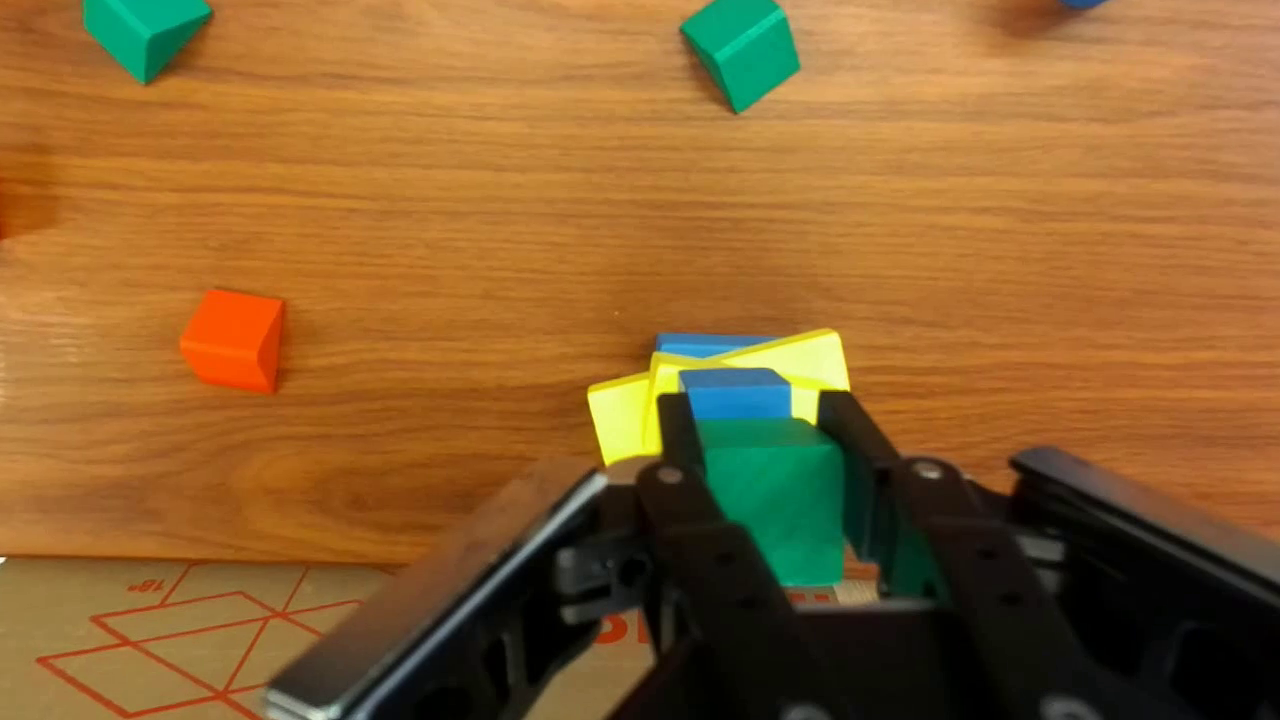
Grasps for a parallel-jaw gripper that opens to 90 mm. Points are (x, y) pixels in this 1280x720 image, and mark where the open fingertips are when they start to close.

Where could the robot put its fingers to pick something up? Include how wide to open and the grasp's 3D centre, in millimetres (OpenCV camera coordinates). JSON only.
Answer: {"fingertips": [[173, 329], [304, 356]], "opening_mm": 53, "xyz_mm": [-164, -8, 299]}

